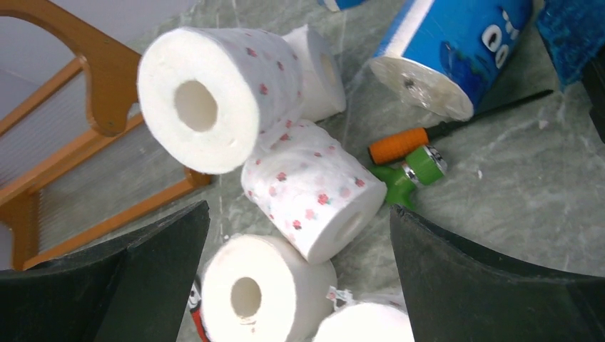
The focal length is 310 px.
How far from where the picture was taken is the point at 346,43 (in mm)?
420

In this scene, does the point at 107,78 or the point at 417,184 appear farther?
the point at 107,78

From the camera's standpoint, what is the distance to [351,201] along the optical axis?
268mm

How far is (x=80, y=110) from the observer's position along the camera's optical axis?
15.86 inches

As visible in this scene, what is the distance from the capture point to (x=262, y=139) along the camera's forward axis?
0.805ft

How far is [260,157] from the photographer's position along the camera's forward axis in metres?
0.313

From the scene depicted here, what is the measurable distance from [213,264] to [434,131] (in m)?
0.269

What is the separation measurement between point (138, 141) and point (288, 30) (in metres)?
0.341

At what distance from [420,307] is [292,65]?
0.245m

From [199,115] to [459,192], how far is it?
10.39 inches

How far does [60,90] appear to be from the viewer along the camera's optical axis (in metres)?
0.433

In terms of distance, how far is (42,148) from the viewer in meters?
0.436

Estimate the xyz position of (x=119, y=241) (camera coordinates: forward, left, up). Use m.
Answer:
(0.094, 0.058, -0.022)

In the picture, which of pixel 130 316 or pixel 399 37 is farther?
pixel 399 37

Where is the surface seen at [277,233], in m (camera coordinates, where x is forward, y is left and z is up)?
(0.405, 0.040, -0.083)

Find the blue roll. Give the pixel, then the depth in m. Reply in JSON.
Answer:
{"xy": [456, 50], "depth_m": 0.251}

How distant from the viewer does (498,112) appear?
31.9 centimetres

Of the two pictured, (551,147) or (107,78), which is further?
(107,78)

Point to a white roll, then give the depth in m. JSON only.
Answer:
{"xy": [264, 296], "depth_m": 0.281}
